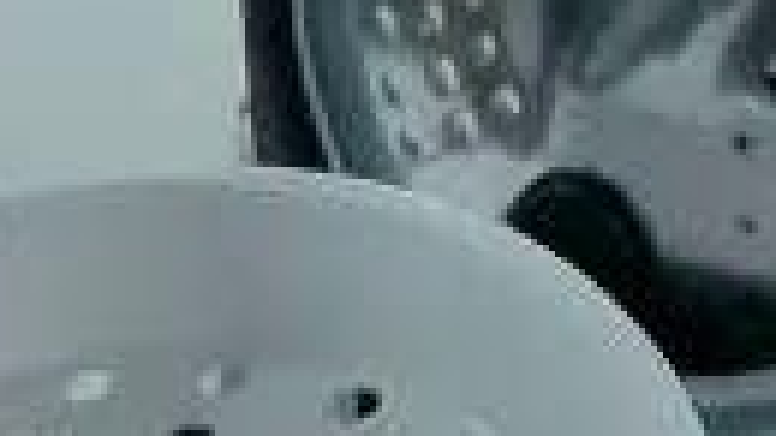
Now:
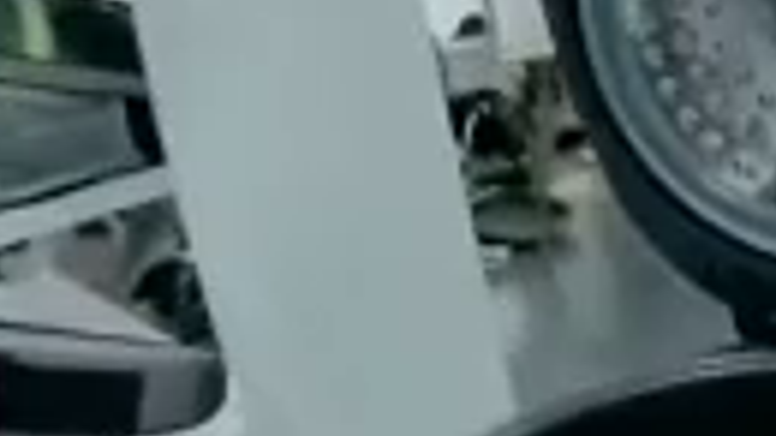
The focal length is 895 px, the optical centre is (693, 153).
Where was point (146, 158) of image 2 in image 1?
out of view
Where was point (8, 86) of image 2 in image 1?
out of view
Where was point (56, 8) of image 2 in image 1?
out of view
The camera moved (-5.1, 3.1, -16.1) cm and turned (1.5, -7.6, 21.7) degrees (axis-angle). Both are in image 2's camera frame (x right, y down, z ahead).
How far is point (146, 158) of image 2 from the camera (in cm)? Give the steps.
In image 1: out of view, so can't triangulate
Depth by eye ≈ 97.0 cm
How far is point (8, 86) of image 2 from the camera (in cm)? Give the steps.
In image 1: out of view, so can't triangulate
Depth by eye ≈ 85.1 cm
